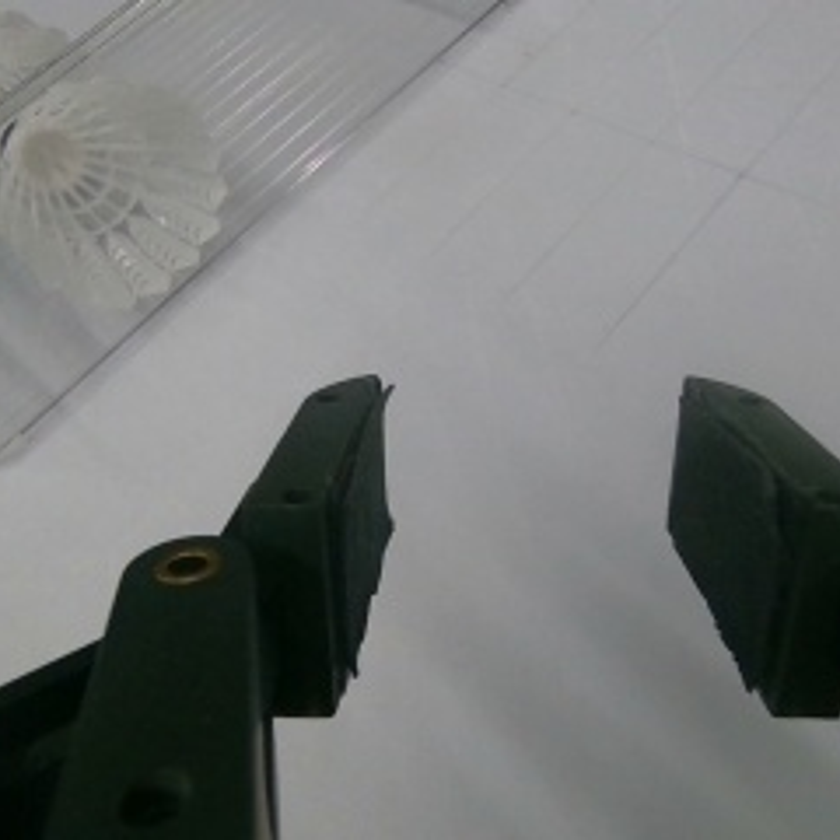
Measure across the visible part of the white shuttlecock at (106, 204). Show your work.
True size ≈ 6.7 cm
Opposite edges: (89, 299), (128, 86)
Apparent size = √((128 − 89)² + (299 − 86)²) = 217 px
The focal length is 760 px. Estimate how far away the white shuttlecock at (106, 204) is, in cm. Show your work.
Depth = focal length × true size ÷ apparent size = 760 × 6.7 ÷ 217 = 23.5 cm
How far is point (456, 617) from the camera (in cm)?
17.0
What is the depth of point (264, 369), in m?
0.217
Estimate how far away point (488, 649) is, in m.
0.165
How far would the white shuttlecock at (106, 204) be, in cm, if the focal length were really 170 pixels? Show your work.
Depth = focal length × true size ÷ apparent size = 170 × 6.7 ÷ 217 = 5.2 cm
